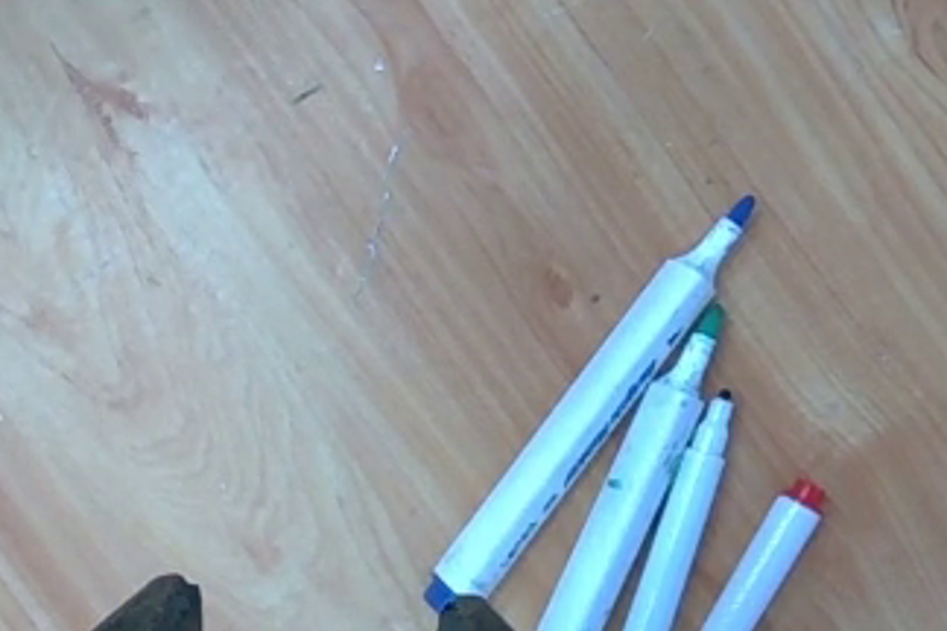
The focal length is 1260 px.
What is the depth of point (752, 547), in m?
0.271
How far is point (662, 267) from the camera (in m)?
0.273
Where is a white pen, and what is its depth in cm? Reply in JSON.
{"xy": [612, 378], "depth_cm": 27.0}
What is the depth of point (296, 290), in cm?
28.7
